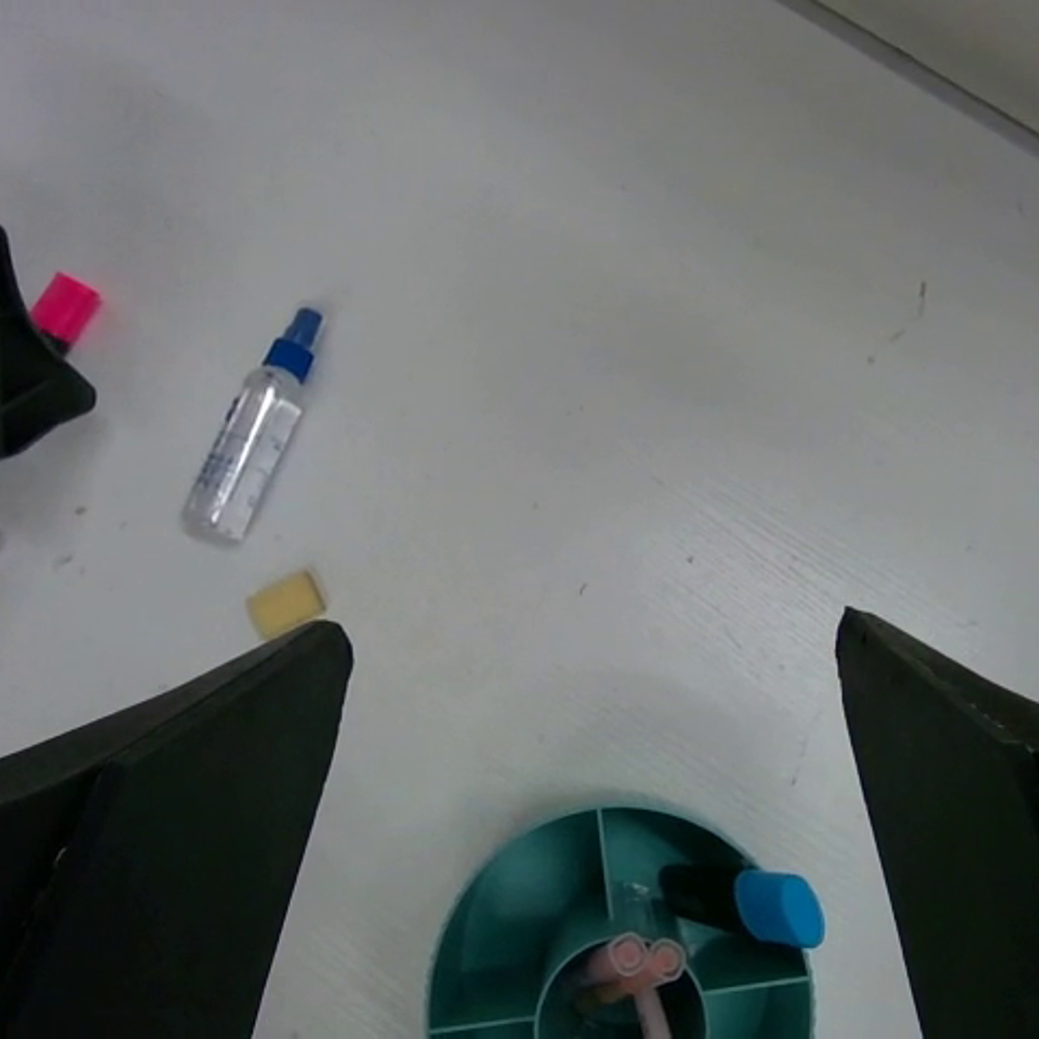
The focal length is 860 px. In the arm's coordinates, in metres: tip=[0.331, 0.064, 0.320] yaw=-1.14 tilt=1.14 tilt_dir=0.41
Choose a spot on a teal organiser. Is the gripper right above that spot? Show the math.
Teal organiser: at (492, 953)
Where the gripper would land: (590, 715)
Offset right in the image ≈ -0.045 m
Offset up in the image ≈ -0.108 m
Image right, in the arm's axes = (cos(yaw), sin(yaw)) = (cos(-1.14), sin(-1.14)) = (0.418, -0.909)
Image up, in the arm's axes = (-sin(yaw), cos(yaw)) = (0.909, 0.418)
Move = offset right × image right + offset up × image up = -0.045 × (0.418, -0.909) + (-0.108) × (0.909, 0.418) = (-0.117, -0.004) m
New position = tip + move = (0.331, 0.064) + (-0.117, -0.004) = (0.214, 0.060) m
Length of the move = √((-0.117)² + (-0.004)²) = 0.117 m
Lined up (within 0.02 m)? 0.117 ≥ 0.02, so no
